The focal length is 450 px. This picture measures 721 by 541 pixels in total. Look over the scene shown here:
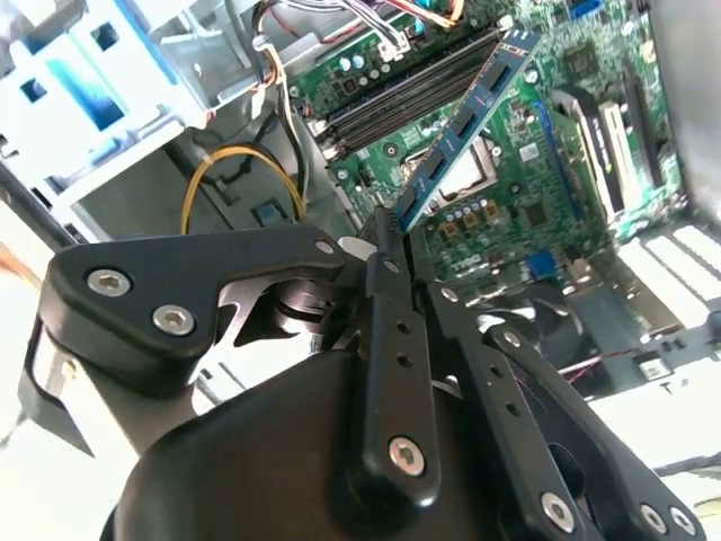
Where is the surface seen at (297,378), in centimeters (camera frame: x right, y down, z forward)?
(-1.1, 2.0, 8.0)

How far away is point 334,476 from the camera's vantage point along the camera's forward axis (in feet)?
0.22

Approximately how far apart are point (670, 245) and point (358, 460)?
38.2 cm

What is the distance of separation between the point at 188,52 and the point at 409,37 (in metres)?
0.15

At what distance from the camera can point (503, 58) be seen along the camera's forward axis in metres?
0.15

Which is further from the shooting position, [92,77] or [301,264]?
[92,77]

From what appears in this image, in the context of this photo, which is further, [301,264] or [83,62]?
[83,62]

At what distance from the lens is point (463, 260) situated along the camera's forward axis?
1.303 ft

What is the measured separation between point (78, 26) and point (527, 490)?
0.22 metres

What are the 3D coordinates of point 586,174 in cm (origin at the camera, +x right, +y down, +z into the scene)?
(14.7, -6.0, 28.7)

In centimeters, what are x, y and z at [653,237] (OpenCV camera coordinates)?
(24.6, -2.5, 36.8)

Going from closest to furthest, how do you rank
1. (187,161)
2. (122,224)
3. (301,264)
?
(301,264)
(122,224)
(187,161)

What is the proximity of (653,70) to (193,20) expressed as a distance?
0.30m

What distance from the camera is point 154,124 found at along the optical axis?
202 millimetres

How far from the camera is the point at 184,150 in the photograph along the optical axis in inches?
14.28

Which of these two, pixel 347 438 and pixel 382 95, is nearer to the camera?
pixel 347 438

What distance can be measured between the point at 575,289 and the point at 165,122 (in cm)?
32.2

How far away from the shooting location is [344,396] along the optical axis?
0.08m

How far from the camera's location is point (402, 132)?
342mm

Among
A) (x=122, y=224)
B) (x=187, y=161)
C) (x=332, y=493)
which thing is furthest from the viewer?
(x=187, y=161)

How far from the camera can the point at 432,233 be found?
1.261ft

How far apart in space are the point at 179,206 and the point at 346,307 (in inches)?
10.19

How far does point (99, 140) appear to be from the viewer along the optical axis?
199mm
